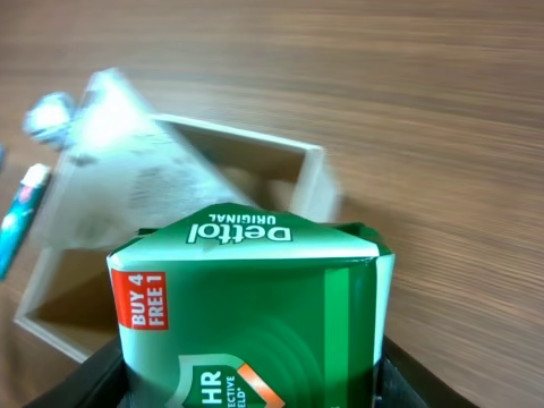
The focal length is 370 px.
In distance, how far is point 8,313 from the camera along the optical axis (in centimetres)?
40.8

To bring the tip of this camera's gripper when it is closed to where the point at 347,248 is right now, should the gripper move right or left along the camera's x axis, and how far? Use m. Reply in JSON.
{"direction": "right", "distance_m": 0.017}

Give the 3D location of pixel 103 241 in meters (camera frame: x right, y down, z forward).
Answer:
(-0.080, 0.018, 0.171)

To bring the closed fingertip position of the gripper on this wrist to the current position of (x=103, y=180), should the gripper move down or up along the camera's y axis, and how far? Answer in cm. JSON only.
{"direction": "up", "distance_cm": 4.5}

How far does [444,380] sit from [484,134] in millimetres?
194

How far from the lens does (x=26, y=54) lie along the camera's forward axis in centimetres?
52.3

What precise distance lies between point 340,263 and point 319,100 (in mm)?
311

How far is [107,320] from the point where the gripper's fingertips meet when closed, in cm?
29.2

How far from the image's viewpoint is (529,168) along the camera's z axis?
28.7 cm

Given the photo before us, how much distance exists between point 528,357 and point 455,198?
0.397 ft

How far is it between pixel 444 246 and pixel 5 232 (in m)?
0.471

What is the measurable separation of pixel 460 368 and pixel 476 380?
12 millimetres

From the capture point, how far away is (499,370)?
260 millimetres

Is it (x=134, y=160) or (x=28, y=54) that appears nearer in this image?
(x=134, y=160)

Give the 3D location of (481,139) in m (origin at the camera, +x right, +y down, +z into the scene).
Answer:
(0.170, -0.052, 0.303)

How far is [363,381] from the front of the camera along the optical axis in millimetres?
72

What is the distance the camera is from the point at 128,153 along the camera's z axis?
162 millimetres

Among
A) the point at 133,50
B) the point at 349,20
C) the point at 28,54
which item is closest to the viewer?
the point at 349,20

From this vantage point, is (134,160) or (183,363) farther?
(134,160)

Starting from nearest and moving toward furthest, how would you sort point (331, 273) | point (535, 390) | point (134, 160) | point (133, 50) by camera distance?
point (331, 273), point (134, 160), point (535, 390), point (133, 50)

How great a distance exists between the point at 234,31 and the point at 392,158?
23.3 centimetres

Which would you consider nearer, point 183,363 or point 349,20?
point 183,363

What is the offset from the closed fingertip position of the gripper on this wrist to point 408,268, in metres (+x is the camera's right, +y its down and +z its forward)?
(0.111, 0.016, 0.200)

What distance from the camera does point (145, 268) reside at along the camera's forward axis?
0.222 ft

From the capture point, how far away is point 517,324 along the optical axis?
10.37 inches

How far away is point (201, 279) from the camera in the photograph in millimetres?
68

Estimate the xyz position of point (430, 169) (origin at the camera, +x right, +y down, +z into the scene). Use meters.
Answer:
(0.131, -0.029, 0.309)
